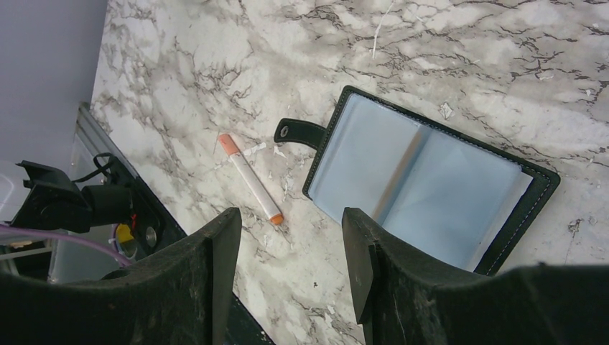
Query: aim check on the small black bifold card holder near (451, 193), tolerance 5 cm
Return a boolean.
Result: False
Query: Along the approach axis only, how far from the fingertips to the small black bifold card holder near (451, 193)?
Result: Still 3.5 cm.
